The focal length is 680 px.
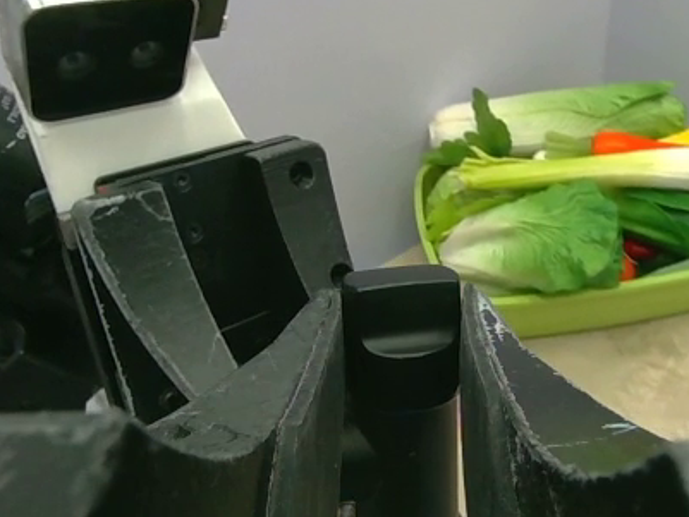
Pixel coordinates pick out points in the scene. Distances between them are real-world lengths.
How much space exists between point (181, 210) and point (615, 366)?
21.89 inches

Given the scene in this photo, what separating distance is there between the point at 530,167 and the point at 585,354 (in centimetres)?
19.5

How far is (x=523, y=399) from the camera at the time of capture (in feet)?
0.282

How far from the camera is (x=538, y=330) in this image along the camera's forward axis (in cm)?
66.4

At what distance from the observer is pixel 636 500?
39 mm

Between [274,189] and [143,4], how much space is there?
5.8 centimetres

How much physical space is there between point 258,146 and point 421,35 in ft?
1.908

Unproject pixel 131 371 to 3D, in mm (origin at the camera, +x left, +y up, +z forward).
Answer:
(56, -30, 186)

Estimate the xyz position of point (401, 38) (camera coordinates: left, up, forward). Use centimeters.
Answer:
(-6.2, 23.9, 72.1)

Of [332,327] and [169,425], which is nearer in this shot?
[169,425]

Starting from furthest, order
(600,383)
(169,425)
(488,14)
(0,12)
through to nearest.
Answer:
1. (488,14)
2. (600,383)
3. (0,12)
4. (169,425)

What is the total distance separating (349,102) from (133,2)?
0.577 metres

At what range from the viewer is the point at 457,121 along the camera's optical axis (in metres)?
0.762

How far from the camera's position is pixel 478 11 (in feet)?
2.482

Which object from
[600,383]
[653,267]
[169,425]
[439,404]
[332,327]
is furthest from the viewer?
[653,267]

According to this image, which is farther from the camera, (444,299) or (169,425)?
(444,299)

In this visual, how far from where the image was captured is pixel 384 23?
2.292ft

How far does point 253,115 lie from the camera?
0.674 meters

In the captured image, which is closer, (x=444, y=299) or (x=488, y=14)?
(x=444, y=299)

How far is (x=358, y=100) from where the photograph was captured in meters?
0.731

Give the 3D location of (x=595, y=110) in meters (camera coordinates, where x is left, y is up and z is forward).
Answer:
(-0.288, 0.170, 0.746)

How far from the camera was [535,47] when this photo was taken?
0.833 metres

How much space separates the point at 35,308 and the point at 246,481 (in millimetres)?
253
